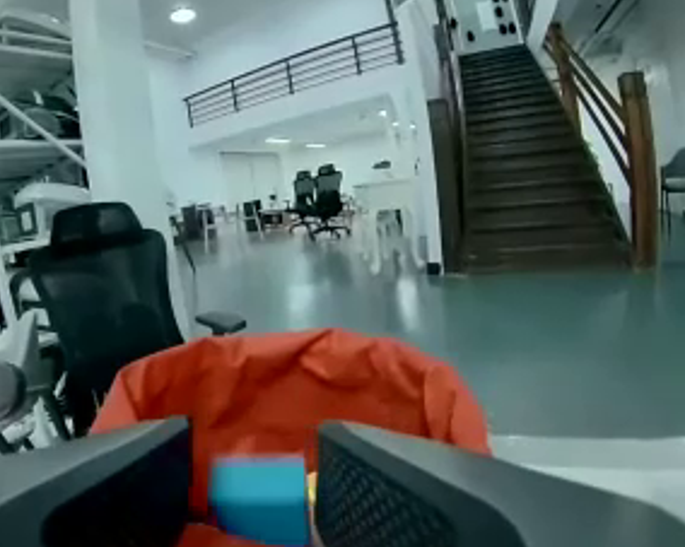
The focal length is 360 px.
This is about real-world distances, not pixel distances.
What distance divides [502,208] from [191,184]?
4551 millimetres

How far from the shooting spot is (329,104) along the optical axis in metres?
5.24

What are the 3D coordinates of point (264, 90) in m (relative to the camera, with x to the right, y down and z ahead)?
(-1.247, -3.127, 5.642)

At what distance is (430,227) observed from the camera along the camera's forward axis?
8.744 feet

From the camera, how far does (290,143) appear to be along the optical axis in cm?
578.1

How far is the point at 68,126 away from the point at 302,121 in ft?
15.27

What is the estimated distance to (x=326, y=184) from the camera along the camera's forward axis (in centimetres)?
491.3

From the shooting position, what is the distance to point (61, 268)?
1.05 meters

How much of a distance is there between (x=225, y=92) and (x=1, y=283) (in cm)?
575.7

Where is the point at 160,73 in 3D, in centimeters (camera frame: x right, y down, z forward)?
(-295.7, -339.6, 507.3)

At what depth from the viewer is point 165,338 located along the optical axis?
1227 millimetres

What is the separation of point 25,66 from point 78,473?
1896 mm

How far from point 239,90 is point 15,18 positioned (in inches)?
205.10

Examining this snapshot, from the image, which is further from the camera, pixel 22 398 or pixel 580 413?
pixel 580 413

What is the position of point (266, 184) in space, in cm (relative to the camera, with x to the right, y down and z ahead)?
(-117.8, -141.7, 555.8)

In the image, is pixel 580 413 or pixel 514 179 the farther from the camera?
pixel 514 179

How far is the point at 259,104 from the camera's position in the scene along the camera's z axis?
18.315 ft

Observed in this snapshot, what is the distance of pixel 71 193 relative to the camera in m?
1.23

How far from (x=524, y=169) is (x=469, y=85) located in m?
1.65

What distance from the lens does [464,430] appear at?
5.49 inches

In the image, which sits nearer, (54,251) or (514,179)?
(54,251)

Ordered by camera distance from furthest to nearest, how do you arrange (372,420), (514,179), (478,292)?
(514,179) > (478,292) > (372,420)

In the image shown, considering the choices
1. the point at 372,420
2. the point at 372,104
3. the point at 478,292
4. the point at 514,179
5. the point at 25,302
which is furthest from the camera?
the point at 372,104
